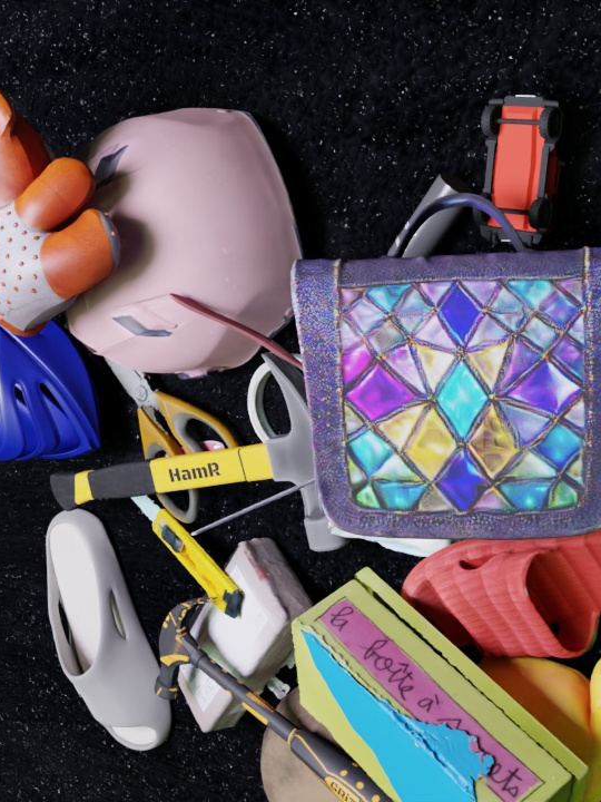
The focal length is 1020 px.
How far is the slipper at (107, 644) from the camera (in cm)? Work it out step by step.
Opposite edges: (56, 515), (147, 750)
True size across the line of sight ≈ 26.2 cm
Apparent size = √((147 - 56)² + (750 - 515)²) = 252 px
Distance = focal length × true size / apparent size = 1020 × 26.2 / 252 = 106.0 cm
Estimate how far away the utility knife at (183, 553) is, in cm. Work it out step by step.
Opposite edges: (137, 496), (240, 613)
True size across the line of sight ≈ 14.7 cm
Apparent size = √((240 - 137)² + (613 - 496)²) = 156 px
Distance = focal length × true size / apparent size = 1020 × 14.7 / 156 = 96.1 cm
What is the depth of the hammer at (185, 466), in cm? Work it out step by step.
Opposite edges: (50, 478), (315, 478)
True size across the line of sight ≈ 23.9 cm
Apparent size = 315 - 50 = 265 px
Distance = focal length × true size / apparent size = 1020 × 23.9 / 265 = 92.0 cm
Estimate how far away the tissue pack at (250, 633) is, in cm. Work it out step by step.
Opposite edges: (288, 564), (195, 719)
True size across the line of sight ≈ 16.7 cm
Apparent size = √((288 - 195)² + (719 - 564)²) = 181 px
Distance = focal length × true size / apparent size = 1020 × 16.7 / 181 = 94.1 cm
